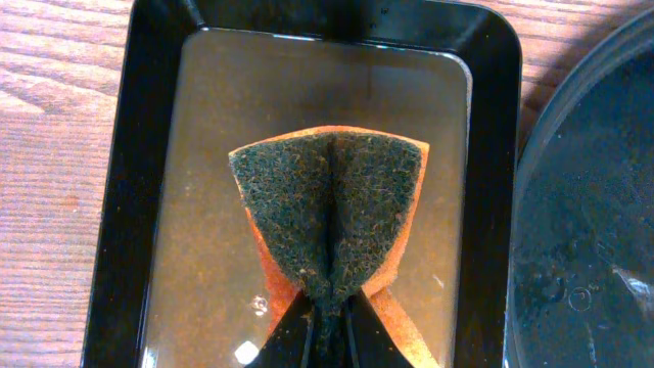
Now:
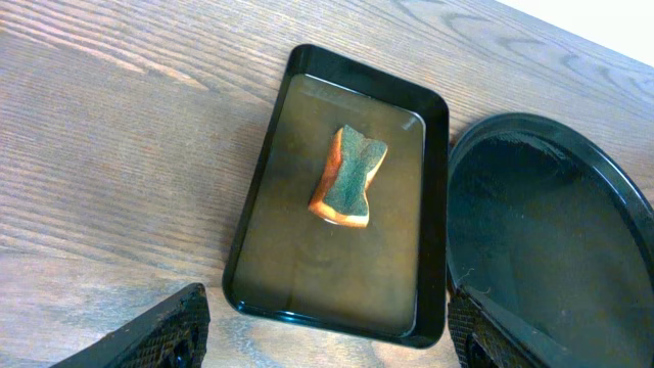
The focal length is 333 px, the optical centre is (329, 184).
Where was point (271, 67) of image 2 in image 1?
hidden
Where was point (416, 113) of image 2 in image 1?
[449, 54]
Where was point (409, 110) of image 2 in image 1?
[432, 51]
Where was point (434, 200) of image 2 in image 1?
[485, 256]
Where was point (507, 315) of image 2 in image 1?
on the gripper
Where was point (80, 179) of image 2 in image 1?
out of view
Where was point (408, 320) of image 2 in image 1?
out of view
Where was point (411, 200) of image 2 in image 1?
[440, 247]
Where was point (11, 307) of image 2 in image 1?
out of view
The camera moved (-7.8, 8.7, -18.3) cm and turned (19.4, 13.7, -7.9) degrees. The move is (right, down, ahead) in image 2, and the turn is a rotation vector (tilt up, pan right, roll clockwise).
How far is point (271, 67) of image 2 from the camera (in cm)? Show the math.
Match in image 1: hidden, so can't triangulate
Estimated depth ≈ 36.8 cm
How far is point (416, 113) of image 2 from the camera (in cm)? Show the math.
Match in image 1: (449, 54)
Lens distortion: small
With the camera's turn undone = (449, 54) rotated by (-19.4, -13.7, 7.9) degrees = (367, 187)
Parallax in y = 187 - 113 = 74 px
Pixels from centre = 187 - 184 = 3 px
Depth = (focal length × move down - pixels from centre × move ahead) / parallax = (333 × 8.7 - 3 × (-18.3)) / 74 = (2897.1 - (-54.9)) / 74 = 2952 / 74 = 39.9 cm
